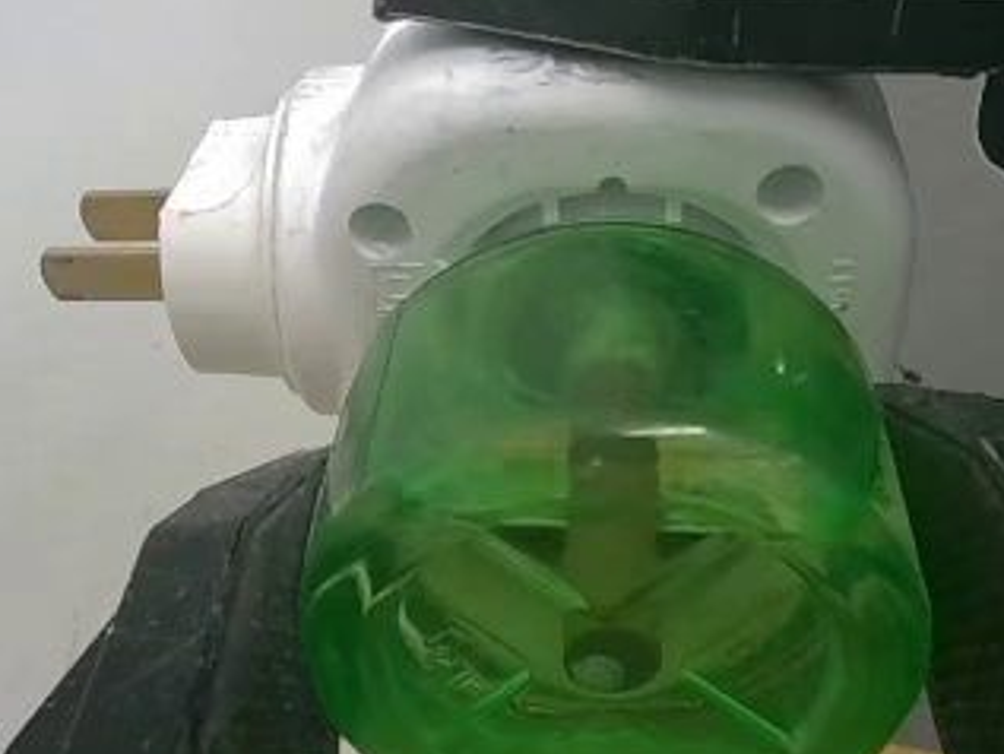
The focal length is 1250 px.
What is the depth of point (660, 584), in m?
0.08
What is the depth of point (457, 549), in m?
0.08
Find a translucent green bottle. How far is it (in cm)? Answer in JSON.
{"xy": [619, 597], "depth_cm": 7.7}
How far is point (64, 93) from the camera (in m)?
0.24
